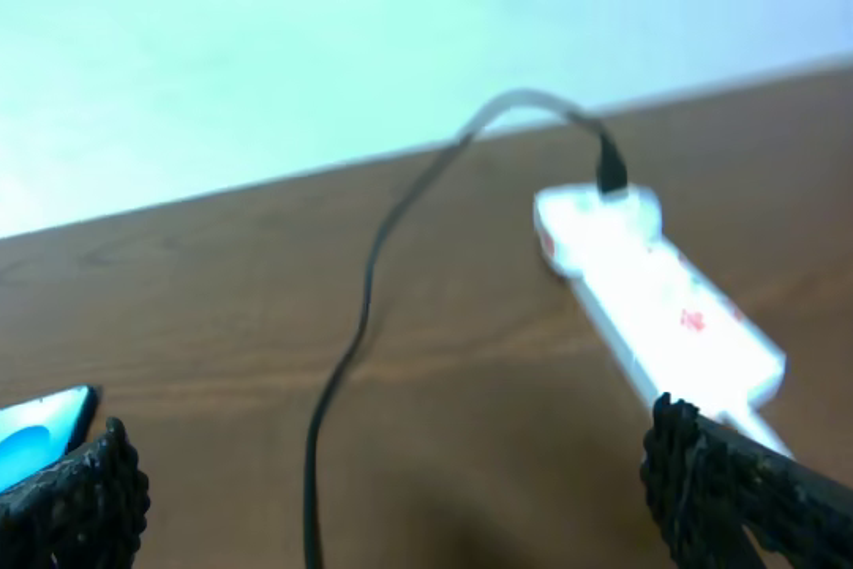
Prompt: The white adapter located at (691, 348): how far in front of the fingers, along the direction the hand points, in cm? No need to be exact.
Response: About 15 cm.

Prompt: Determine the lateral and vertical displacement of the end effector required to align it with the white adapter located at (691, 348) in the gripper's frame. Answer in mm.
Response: Right 155 mm; down 65 mm.

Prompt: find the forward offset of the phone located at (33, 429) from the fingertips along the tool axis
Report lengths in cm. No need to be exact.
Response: About 19 cm.

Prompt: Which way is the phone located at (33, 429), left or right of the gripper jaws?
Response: Left.

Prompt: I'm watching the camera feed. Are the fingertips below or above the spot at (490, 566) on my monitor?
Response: Above.

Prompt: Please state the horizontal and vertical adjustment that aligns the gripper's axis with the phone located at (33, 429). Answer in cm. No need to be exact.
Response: Left 23 cm; down 15 cm.

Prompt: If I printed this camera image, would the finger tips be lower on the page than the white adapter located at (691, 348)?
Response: Yes.

